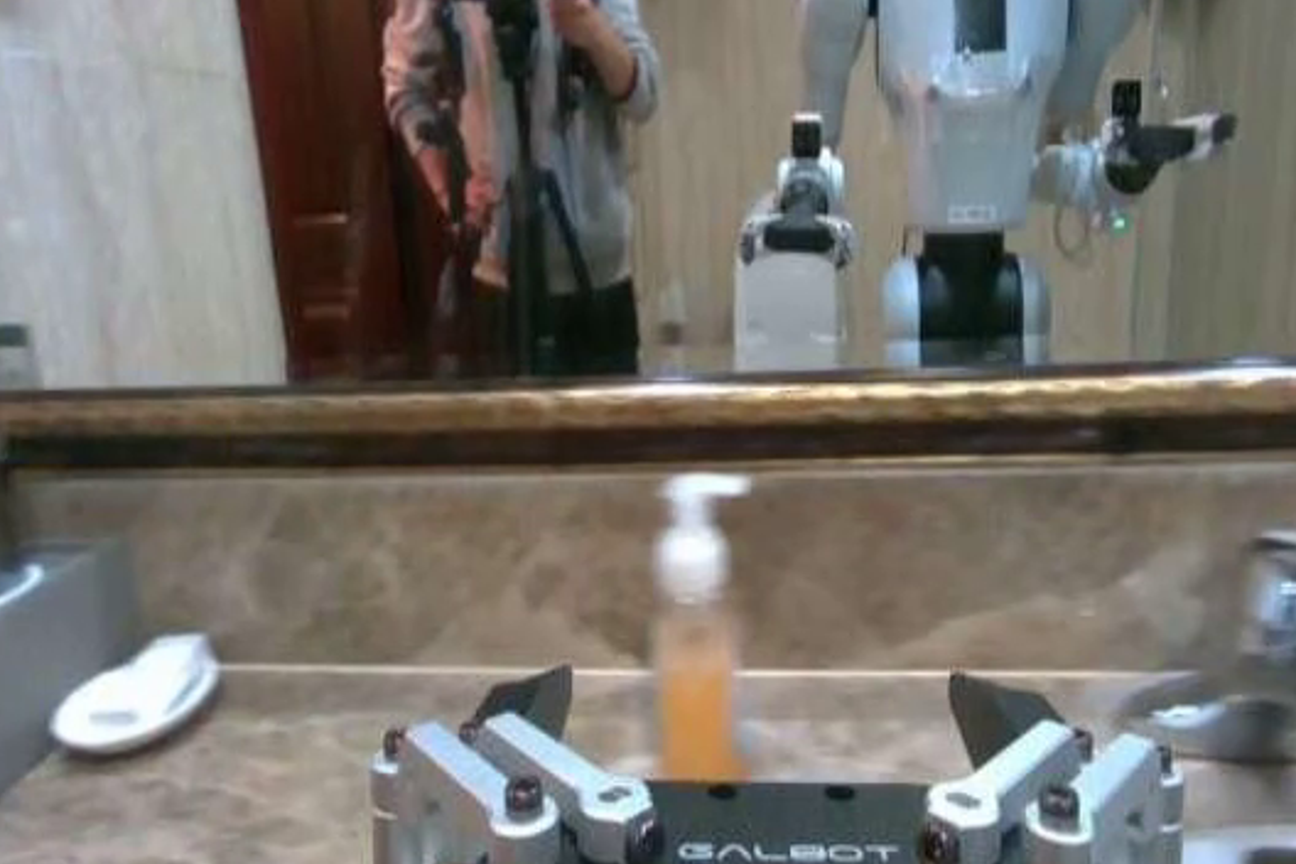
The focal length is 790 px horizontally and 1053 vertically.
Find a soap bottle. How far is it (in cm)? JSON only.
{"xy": [698, 629], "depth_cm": 41.9}
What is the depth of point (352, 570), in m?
0.542
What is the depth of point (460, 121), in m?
1.357
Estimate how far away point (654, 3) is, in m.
2.367
